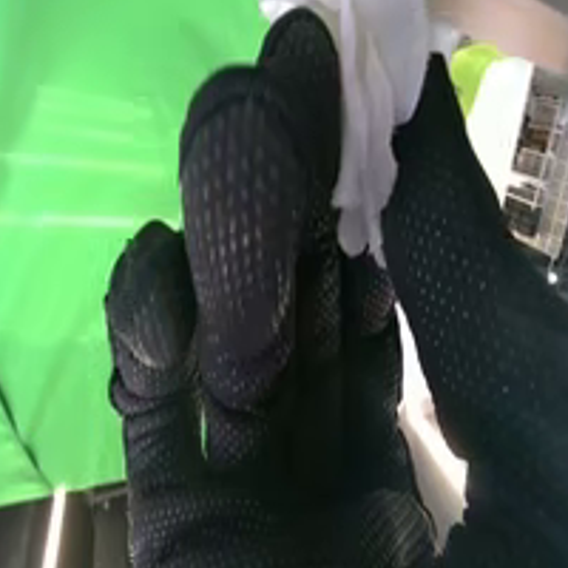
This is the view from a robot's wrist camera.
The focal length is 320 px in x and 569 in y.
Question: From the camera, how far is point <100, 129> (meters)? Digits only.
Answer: 0.992

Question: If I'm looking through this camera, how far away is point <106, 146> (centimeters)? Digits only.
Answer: 100.8

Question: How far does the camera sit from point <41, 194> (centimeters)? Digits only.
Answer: 95.4

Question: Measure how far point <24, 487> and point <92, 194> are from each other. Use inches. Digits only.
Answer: 24.1

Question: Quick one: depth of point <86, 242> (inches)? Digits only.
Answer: 40.6

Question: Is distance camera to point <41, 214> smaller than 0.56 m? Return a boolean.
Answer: false

